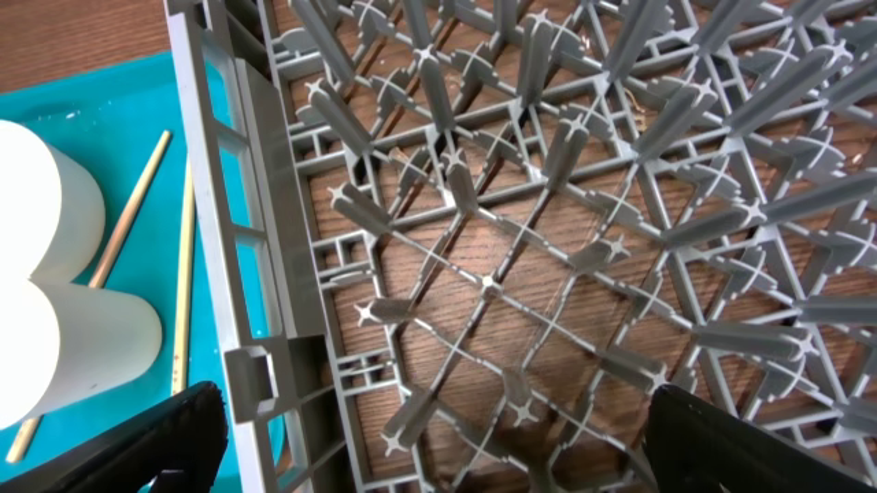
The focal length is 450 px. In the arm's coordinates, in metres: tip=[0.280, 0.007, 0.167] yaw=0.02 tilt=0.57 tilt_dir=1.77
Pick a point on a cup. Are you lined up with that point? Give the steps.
Cup: at (69, 358)
Going straight down, the gripper lands at: (466, 344)
Gap right in the picture ≈ -0.192 m
Gap up in the picture ≈ -0.006 m
Picture right, in the arm's axes = (cos(yaw), sin(yaw)) = (cos(0.02), sin(0.02)) = (1.000, 0.020)
Picture up, in the arm's axes = (-sin(yaw), cos(yaw)) = (-0.020, 1.000)
Move = gap right × picture right + gap up × picture up = -0.192 × (1.000, 0.020) + (-0.006) × (-0.020, 1.000) = (-0.192, -0.010) m
Goal = tip + move = (0.280, 0.007) + (-0.192, -0.010) = (0.088, -0.003) m
Length of the move = √((-0.192)² + (-0.010)²) = 0.192 m
Lined up (within 0.02 m)? 0.192 ≥ 0.02, so no
